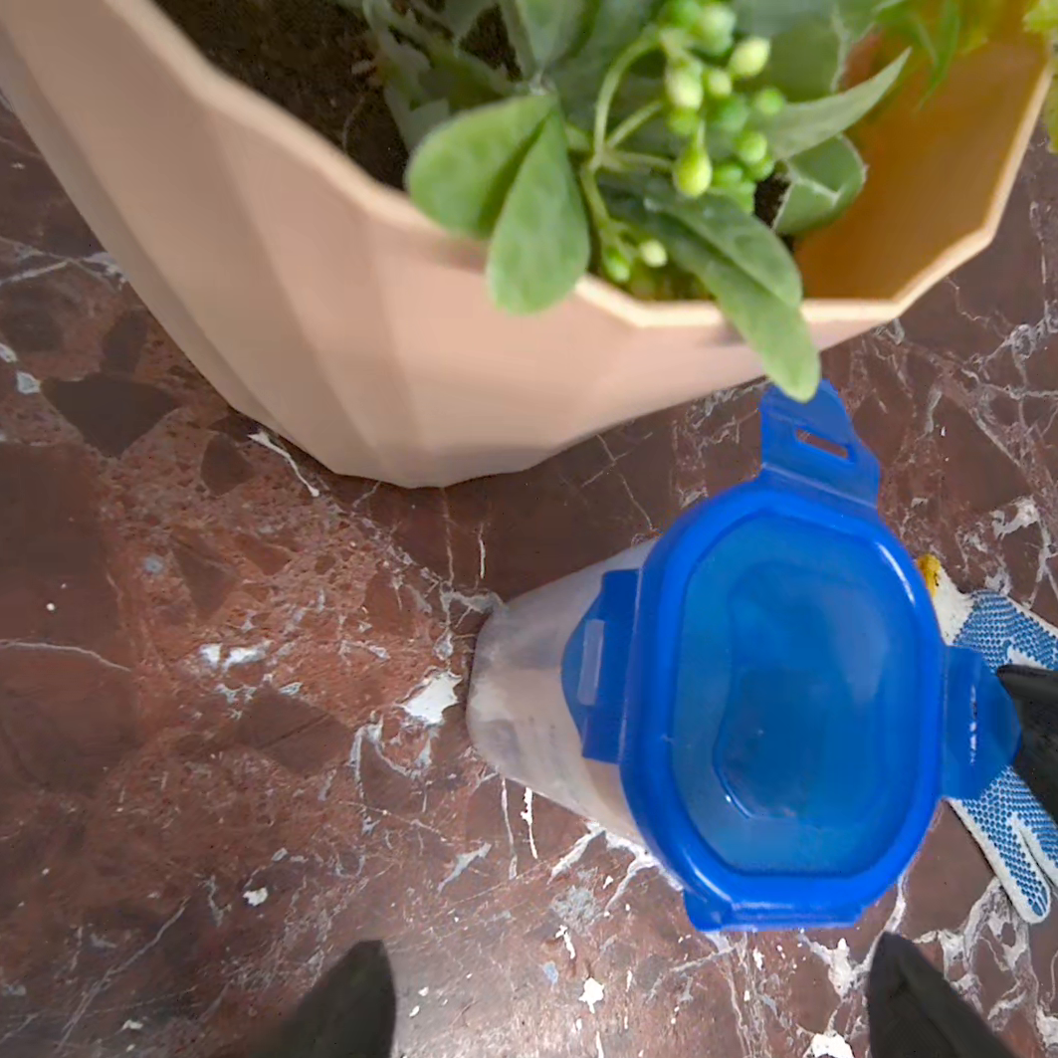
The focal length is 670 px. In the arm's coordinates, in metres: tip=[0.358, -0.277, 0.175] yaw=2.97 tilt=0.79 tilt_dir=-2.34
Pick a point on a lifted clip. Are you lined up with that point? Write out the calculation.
Lifted clip: pixel (982, 725)
Where the gripper would land if it went straight down: (401, 818)
Error right in the image: about 0.107 m
Error up in the image: about 0.031 m
Image right, in the arm's axes = (cos(yaw), sin(yaw)) = (cos(2.97), sin(2.97)) = (-0.985, 0.171)
Image up, in the arm's axes = (-sin(yaw), cos(yaw)) = (-0.171, -0.985)
Move = error right * image right + error up * image up = 0.107 * (-0.985, 0.171) + 0.031 * (-0.171, -0.985) = (-0.111, -0.012) m
New position = tip + move = (0.358, -0.277) + (-0.111, -0.012) = (0.247, -0.289) m
Length of the move = sqrt((-0.111)^2 + (-0.012)^2) = 0.112 m
Lined up (within 0.02 m)? 0.112 >= 0.02, so no
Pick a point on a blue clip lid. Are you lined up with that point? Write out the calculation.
Blue clip lid: pixel (786, 703)
Where the gripper would land if it went straight down: (401, 818)
Error right in the image: about 0.048 m
Error up in the image: about 0.036 m
Image right, in the arm's axes = (cos(yaw), sin(yaw)) = (cos(2.97), sin(2.97)) = (-0.985, 0.171)
Image up, in the arm's axes = (-sin(yaw), cos(yaw)) = (-0.171, -0.985)
Move = error right * image right + error up * image up = 0.048 * (-0.985, 0.171) + 0.036 * (-0.171, -0.985) = (-0.053, -0.027) m
New position = tip + move = (0.358, -0.277) + (-0.053, -0.027) = (0.305, -0.304) m
Length of the move = sqrt((-0.053)^2 + (-0.027)^2) = 0.059 m
Lined up (within 0.02 m)? 0.059 >= 0.02, so no
